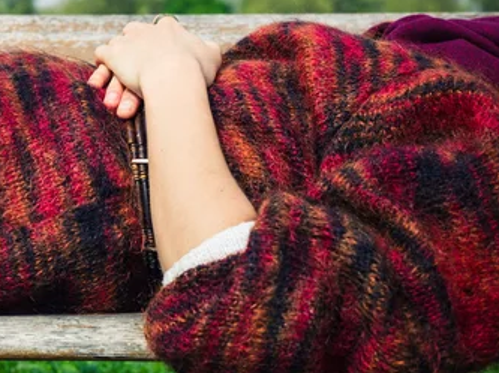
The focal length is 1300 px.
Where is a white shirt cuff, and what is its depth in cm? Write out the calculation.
Pixel: (212, 250)
Edge pixels: (164, 277), (252, 228)
Size in the image = √((252 − 164)² + (277 − 228)²) = 101 px
Real size ≈ 8.7 cm
Depth = focal length × real size ÷ size in the image = 1300 × 8.7 ÷ 101 = 112.0 cm
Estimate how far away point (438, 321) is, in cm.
108.2
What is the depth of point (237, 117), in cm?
124.8
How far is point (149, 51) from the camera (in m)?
1.30
